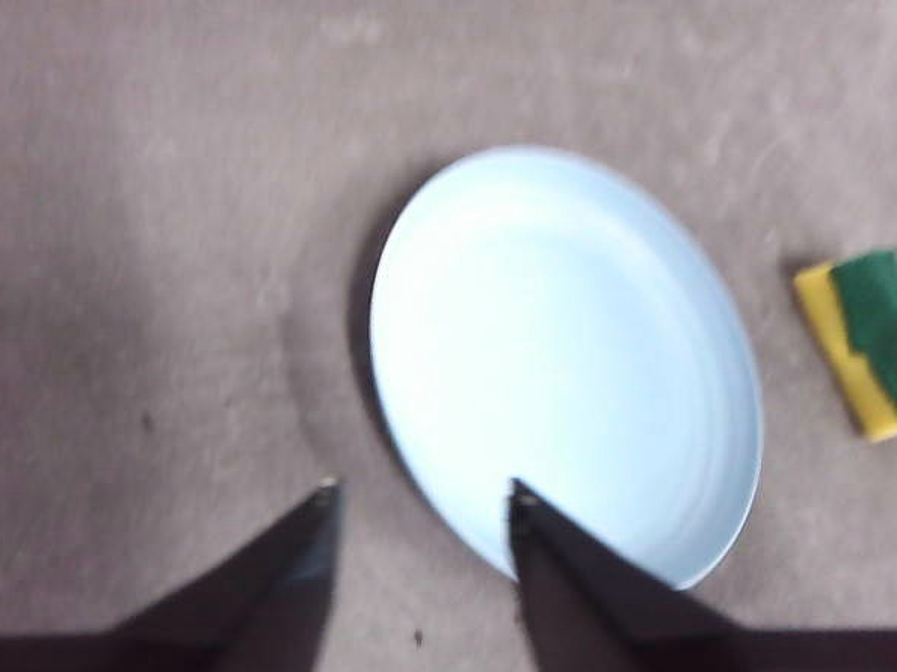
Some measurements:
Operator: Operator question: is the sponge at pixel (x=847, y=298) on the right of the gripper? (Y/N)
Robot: Y
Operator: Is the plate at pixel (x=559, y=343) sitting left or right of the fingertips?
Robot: The answer is right.
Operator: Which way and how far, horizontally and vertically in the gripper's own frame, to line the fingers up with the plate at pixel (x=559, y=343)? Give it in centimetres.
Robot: Move 6.4 cm right and 3.4 cm down.
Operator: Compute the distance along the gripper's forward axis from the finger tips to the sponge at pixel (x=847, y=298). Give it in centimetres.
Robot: It's 27.8 cm.
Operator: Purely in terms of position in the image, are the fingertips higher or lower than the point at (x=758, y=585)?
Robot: In the image, the fingertips appear higher than the point at (x=758, y=585).
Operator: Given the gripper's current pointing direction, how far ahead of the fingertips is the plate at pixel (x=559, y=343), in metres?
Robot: Around 0.195 m to go.
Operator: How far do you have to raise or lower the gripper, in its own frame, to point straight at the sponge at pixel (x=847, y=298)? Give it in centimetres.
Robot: It's 3.4 cm down in the gripper's frame.
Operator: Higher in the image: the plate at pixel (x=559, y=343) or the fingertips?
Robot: The plate at pixel (x=559, y=343) is higher in the image.
